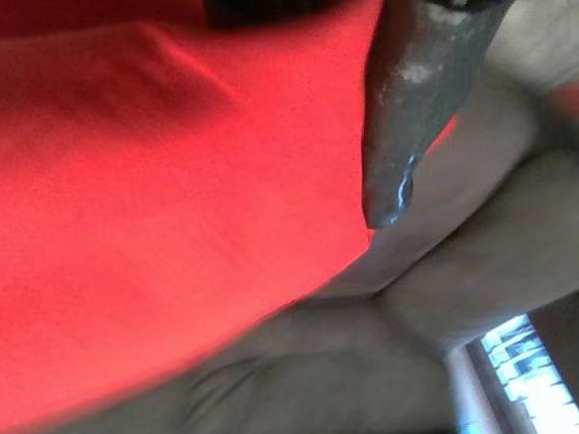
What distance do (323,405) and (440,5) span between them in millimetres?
932

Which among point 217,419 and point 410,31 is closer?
point 410,31

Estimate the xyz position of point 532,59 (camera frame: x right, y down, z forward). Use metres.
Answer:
(0.468, -0.305, 0.768)

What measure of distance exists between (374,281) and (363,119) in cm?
88.6

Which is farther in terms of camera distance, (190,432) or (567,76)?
(567,76)

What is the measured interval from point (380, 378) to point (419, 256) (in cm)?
30.7

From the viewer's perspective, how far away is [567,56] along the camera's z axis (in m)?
0.806

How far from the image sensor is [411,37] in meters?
0.057

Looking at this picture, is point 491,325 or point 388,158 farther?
point 491,325

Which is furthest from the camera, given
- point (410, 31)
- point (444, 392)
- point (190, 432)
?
point (444, 392)

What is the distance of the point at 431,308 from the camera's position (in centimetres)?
90.9

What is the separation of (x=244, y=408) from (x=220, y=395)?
0.186ft

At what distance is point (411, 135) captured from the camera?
6.1 cm

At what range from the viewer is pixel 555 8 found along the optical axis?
0.782 m

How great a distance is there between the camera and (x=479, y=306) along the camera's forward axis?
33.55 inches

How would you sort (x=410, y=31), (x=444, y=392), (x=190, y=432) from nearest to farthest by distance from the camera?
1. (x=410, y=31)
2. (x=190, y=432)
3. (x=444, y=392)

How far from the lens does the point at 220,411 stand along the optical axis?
82.6cm

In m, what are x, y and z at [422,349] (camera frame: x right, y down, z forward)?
(0.329, 0.327, 0.979)

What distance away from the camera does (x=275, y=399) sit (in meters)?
0.852

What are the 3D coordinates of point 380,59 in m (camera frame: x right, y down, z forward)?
(0.013, -0.023, 0.058)

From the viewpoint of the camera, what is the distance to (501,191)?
69.6 centimetres

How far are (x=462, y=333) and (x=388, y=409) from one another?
25.1 cm

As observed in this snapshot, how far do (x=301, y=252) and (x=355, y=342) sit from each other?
92.1 cm
